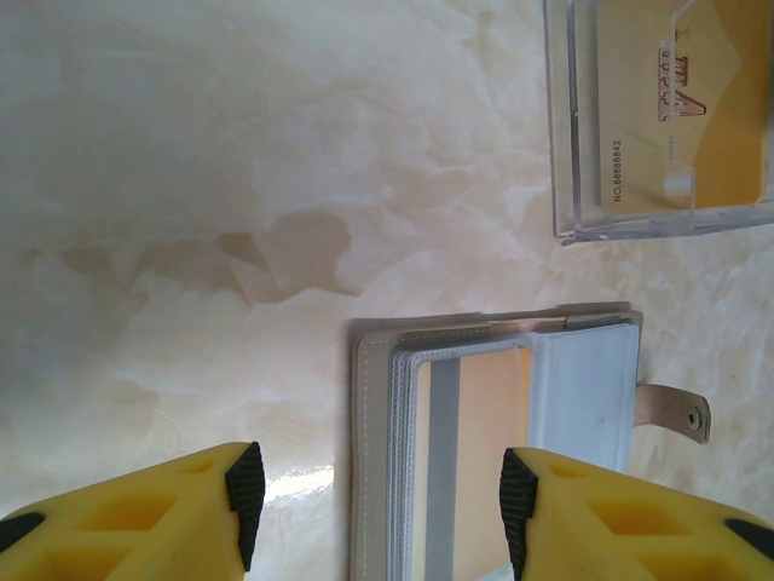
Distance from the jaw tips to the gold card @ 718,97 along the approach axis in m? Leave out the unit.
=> 0.127
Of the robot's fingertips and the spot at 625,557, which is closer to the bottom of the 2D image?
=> the spot at 625,557
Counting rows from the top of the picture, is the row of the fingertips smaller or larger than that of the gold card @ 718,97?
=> larger
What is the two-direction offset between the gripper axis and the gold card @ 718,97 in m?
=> 0.129 right; 0.061 up
